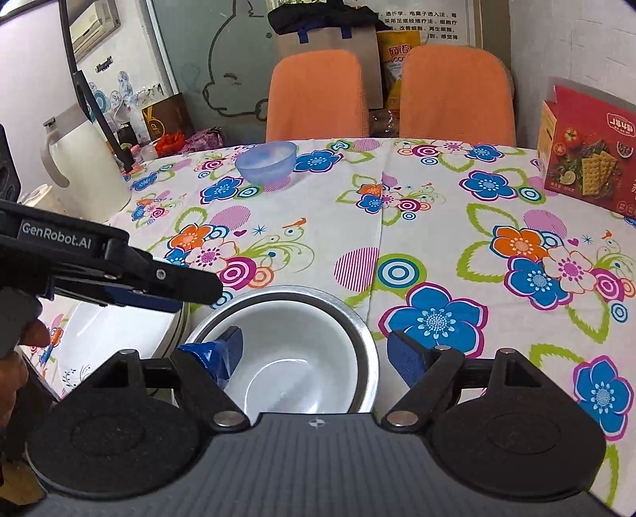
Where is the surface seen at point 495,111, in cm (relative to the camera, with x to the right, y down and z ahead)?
(53.8, -45.7, 70.6)

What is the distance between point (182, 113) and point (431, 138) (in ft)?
4.861

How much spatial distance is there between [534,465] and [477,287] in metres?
0.241

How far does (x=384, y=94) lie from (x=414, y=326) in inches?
45.54

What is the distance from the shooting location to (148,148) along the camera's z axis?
1375mm

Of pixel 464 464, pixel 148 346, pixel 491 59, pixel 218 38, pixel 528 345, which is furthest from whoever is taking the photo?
pixel 218 38

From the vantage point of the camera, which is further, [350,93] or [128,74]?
[128,74]

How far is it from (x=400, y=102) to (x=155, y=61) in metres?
1.632

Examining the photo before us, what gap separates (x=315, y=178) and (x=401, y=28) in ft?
3.586

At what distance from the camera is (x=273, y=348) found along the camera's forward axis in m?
0.230

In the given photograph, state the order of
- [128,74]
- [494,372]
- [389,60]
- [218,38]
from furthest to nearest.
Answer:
[128,74], [218,38], [389,60], [494,372]

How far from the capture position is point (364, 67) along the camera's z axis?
1002mm

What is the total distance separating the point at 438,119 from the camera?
0.788 m

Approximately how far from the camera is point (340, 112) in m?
0.855

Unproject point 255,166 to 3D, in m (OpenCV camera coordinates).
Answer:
(-0.108, -0.161, 0.483)

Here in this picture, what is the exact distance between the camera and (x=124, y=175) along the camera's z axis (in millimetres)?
680

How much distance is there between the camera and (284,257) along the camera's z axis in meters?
0.325

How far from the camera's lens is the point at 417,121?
0.813 meters

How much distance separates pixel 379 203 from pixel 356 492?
13.98 inches

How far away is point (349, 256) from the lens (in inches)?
12.12

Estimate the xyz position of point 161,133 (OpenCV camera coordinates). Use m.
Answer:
(-0.977, -0.790, 1.528)

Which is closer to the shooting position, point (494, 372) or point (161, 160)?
point (494, 372)
